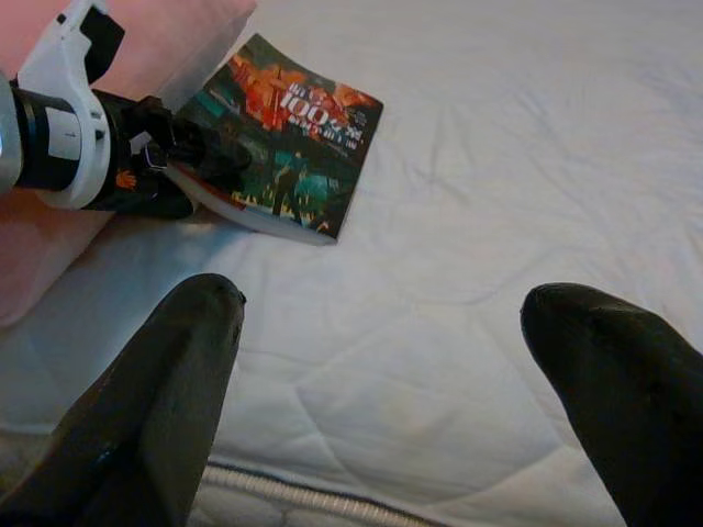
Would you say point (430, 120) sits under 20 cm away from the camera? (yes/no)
No
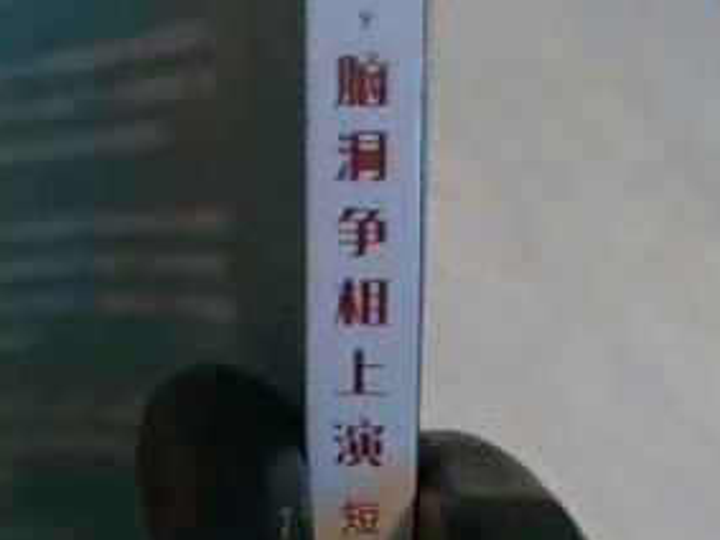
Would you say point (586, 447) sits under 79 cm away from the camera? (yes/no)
Yes
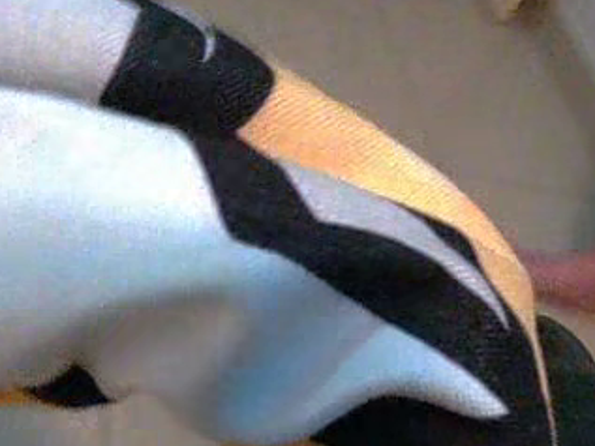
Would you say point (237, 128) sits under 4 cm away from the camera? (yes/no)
No
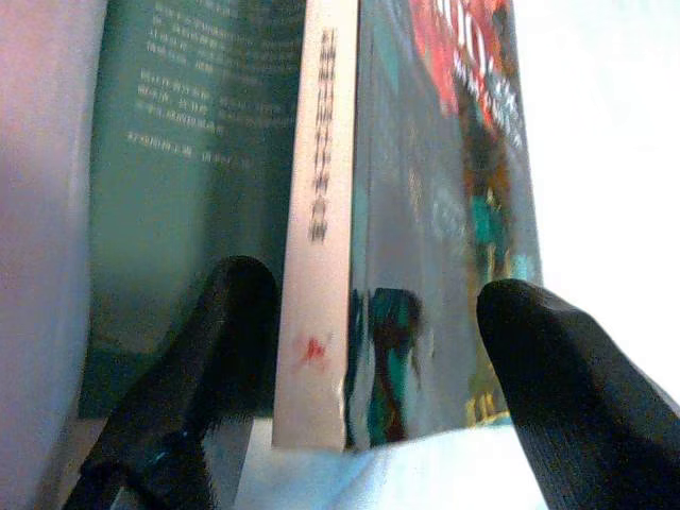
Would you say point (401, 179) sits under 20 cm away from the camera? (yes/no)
Yes
